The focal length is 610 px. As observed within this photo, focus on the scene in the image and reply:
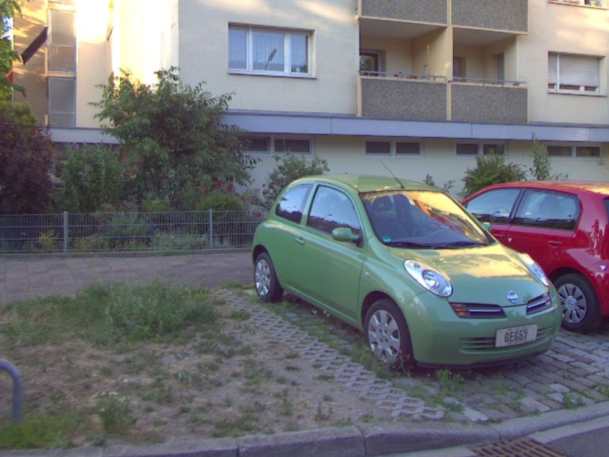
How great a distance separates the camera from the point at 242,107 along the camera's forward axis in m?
15.3

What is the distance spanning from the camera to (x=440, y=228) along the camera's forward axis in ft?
19.4

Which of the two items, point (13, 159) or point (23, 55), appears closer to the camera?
point (13, 159)

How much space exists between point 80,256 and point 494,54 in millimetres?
15128

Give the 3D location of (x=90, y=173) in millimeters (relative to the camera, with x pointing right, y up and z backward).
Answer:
(-4404, 1096, -12152)

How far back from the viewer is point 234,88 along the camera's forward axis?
15.2 meters

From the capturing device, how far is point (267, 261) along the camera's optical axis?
727cm

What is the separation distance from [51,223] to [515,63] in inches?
561

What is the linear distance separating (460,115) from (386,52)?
10.0 ft

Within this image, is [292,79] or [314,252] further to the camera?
[292,79]

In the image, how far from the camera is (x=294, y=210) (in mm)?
7100

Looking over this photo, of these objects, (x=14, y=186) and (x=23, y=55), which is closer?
(x=14, y=186)

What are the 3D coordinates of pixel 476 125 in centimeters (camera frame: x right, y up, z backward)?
(484, 283, -1738)

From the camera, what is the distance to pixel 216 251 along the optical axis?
10534mm

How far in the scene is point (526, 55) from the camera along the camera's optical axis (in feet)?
61.4

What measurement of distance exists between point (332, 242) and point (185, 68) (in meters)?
10.1

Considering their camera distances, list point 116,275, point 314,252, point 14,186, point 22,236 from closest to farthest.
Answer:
1. point 314,252
2. point 116,275
3. point 14,186
4. point 22,236

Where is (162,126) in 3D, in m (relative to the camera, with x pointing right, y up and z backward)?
(-3.13, 2.15, -13.02)

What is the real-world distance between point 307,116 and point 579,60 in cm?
1029

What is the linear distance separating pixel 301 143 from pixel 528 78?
7500mm

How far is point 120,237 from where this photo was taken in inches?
429

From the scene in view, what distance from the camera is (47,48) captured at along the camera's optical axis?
80.0 feet

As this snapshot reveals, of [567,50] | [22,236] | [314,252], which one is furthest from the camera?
[567,50]
